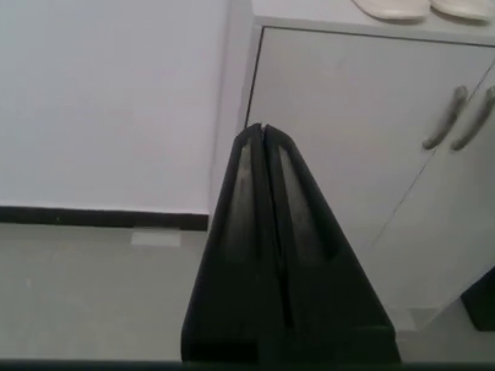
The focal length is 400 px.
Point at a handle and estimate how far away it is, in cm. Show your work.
Pixel: (461, 93)
Endpoints: (429, 150), (465, 88)
Apparent size = sqrt((465 - 429)**2 + (150 - 88)**2) = 72 px
Real size ~ 7.5 cm
Distance = focal length * real size / apparent size = 400 * 7.5 / 72 = 41.7 cm
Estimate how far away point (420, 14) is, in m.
0.331
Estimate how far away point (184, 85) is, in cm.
65.7
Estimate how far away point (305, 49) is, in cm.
34.0
